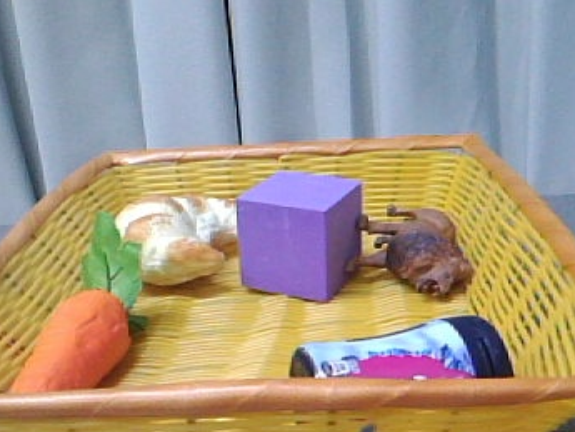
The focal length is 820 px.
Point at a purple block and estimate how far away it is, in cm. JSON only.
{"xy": [299, 219], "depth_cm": 47.5}
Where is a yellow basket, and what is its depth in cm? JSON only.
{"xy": [202, 422], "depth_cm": 26.2}
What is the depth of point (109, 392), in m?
0.25
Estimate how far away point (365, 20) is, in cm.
72.2
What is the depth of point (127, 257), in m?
0.45
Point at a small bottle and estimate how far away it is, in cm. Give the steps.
Position in the image: (450, 347)
Edge pixels: (300, 346), (504, 346)
Apparent size = 504 - 300 = 204 px
Actual size ≈ 7.8 cm
Depth = focal length · actual size / apparent size = 820 · 7.8 / 204 = 31.4 cm
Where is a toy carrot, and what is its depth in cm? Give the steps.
Position in the image: (84, 339)
Edge pixels: (60, 303), (130, 338)
Apparent size = √((130 - 60)² + (338 - 303)²) = 78 px
Actual size ≈ 3.8 cm
Depth = focal length · actual size / apparent size = 820 · 3.8 / 78 = 39.9 cm
